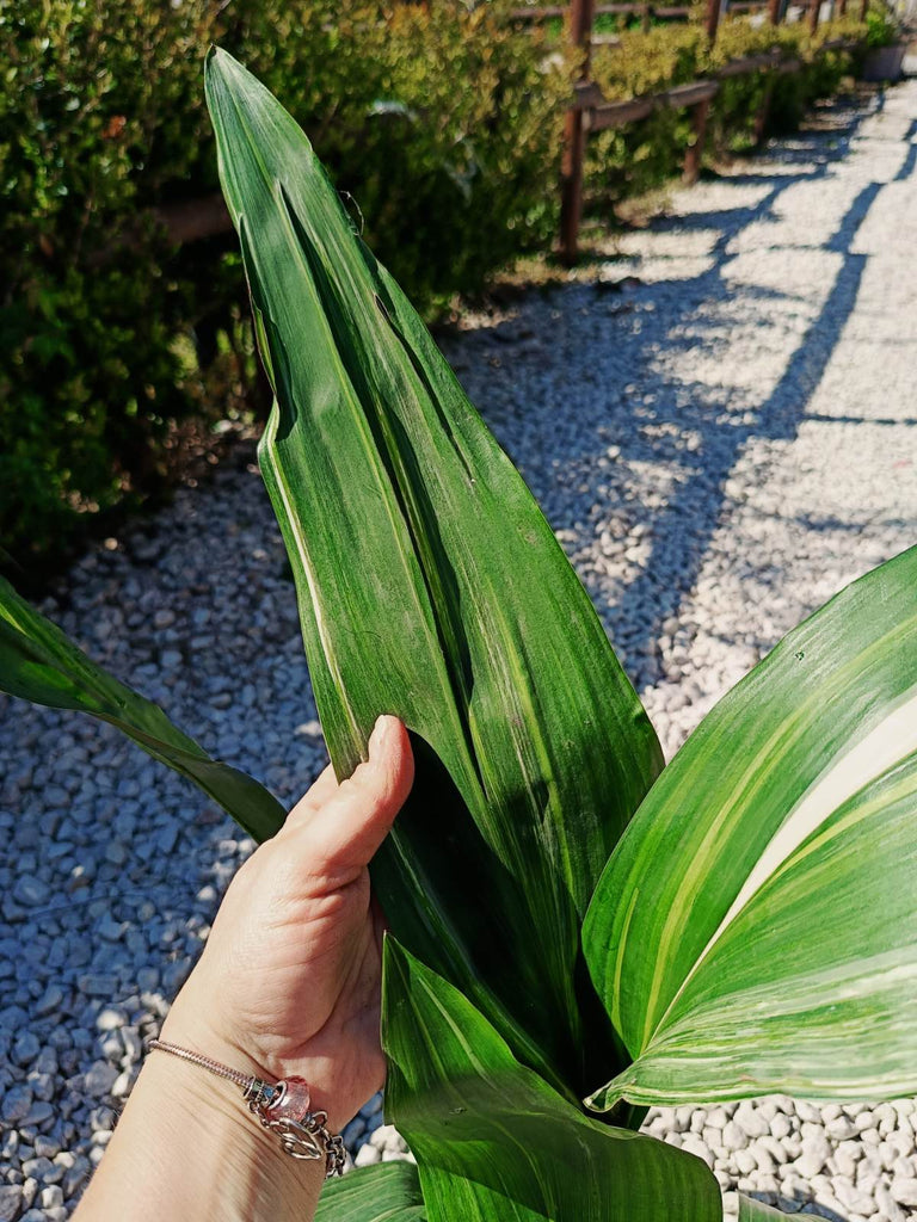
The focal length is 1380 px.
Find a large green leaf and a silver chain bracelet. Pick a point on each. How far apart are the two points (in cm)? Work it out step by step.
Large green leaf: pixel (435, 609), depth: about 38.6 cm
Silver chain bracelet: pixel (276, 1109), depth: about 41.7 cm
Gap across the image: about 15.8 cm
Depth gap = 41.7 - 38.6 = 3.1 cm
Straight-line distance = sqrt(gap across the image^2 + depth gap^2) = sqrt(15.8^2 + 3.1^2) = 16.1 cm
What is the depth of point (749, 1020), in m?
0.318
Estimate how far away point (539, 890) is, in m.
0.395
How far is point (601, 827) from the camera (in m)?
0.396
